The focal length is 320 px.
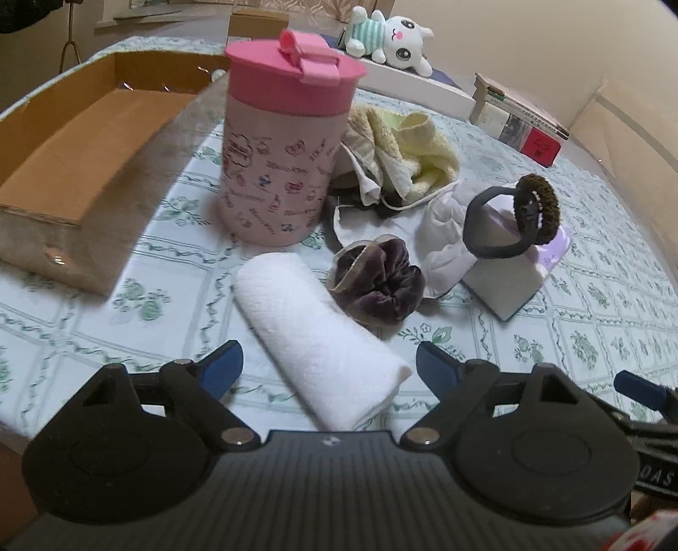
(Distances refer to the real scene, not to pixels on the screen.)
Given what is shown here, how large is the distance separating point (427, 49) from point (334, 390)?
1.55 meters

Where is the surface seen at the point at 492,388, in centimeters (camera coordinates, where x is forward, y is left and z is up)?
(7.8, -4.7, -3.5)

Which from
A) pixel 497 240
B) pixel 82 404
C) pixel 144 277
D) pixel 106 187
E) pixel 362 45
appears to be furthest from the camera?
pixel 362 45

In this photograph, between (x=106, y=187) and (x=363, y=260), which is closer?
(x=106, y=187)

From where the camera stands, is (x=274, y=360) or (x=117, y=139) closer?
(x=274, y=360)

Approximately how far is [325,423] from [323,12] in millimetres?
2288

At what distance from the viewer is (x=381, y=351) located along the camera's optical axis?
0.17 metres

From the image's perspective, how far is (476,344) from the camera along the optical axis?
222 mm

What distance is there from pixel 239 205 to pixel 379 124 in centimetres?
12.0

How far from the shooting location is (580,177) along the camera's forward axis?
697 mm

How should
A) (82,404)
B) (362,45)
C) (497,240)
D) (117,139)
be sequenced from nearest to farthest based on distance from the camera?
1. (82,404)
2. (497,240)
3. (117,139)
4. (362,45)

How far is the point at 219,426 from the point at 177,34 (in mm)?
969

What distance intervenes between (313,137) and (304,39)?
6.2 cm

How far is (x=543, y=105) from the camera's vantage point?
4.209ft

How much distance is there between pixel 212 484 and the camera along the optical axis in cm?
4.4

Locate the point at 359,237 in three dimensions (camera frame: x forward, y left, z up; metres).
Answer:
(0.259, -0.024, 0.025)

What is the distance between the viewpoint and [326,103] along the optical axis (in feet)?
0.54

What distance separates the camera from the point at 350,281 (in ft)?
0.64

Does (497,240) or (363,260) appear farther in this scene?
(497,240)

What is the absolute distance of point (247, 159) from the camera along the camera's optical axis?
0.614ft

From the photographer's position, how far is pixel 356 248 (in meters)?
0.21

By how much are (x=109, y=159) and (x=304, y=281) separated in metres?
0.24

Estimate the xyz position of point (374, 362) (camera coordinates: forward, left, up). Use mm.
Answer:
(164, -24, -51)
